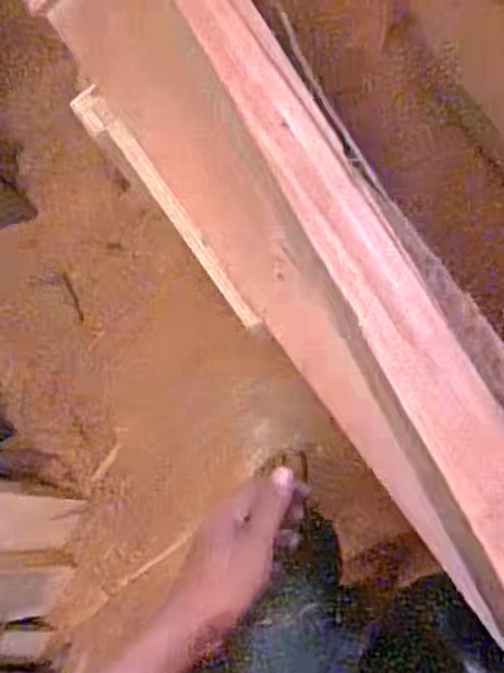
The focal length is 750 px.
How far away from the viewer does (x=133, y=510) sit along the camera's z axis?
1427 mm

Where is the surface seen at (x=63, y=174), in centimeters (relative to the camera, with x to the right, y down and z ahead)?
(-35.8, -30.7, 138.8)

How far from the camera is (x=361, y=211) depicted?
53.1 cm

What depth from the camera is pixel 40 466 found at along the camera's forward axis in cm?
133.4

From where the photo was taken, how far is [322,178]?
1.768 ft

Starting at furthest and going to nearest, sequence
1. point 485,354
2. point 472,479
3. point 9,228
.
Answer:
1. point 9,228
2. point 485,354
3. point 472,479

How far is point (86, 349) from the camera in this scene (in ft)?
4.643

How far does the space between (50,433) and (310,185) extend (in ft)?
3.154

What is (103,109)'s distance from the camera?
77.1 centimetres

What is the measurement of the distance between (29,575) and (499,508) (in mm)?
1079

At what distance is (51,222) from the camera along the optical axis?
138.7 centimetres

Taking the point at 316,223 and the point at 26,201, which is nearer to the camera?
the point at 316,223

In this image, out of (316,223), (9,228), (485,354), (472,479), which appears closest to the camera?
(472,479)

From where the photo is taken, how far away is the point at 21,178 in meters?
1.343

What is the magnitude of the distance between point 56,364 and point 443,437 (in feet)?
3.342

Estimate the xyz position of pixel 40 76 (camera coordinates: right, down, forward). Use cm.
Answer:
(-38.8, -47.8, 133.7)

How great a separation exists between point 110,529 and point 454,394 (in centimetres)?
107.8

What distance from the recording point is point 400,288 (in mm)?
509

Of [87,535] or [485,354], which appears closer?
[485,354]

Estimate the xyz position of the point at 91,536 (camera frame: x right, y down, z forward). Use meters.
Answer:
(-0.299, 0.370, 1.391)

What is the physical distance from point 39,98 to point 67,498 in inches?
29.00

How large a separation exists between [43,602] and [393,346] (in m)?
1.070

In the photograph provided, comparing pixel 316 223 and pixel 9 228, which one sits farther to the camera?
pixel 9 228
